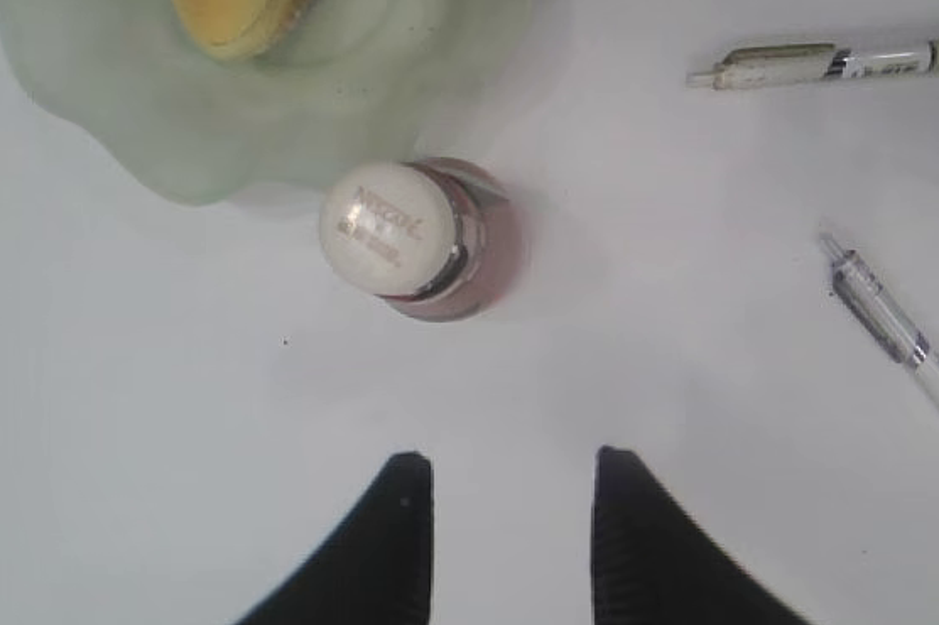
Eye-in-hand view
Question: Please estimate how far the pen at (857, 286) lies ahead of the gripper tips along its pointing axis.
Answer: Looks like 0.22 meters.

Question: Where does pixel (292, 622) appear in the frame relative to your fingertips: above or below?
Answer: In the frame, pixel (292, 622) is below the fingertips.

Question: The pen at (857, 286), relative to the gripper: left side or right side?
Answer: Right, that's it.

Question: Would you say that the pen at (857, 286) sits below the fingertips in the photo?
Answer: No.

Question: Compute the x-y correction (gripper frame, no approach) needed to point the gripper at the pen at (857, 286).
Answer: Move 0.14 meters to the right and 0.05 meters down.

